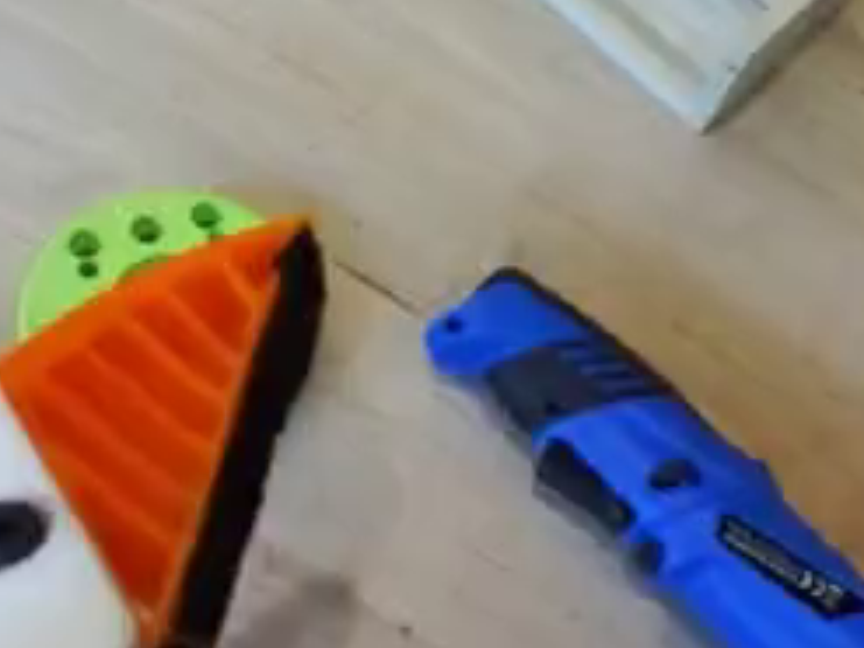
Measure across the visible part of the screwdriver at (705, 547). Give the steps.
Actual size ~ 5.2 cm
Edges: (657, 598), (774, 477)
Size in the image = sqrt((774 - 657)**2 + (598 - 477)**2) = 168 px
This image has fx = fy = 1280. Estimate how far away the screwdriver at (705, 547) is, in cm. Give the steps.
Distance from the camera = focal length * actual size / size in the image = 1280 * 5.2 / 168 = 39.6 cm
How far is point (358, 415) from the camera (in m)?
0.418
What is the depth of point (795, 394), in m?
0.465
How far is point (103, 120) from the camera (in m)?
0.444
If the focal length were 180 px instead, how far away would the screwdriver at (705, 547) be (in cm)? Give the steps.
Distance from the camera = focal length * actual size / size in the image = 180 * 5.2 / 168 = 5.6 cm
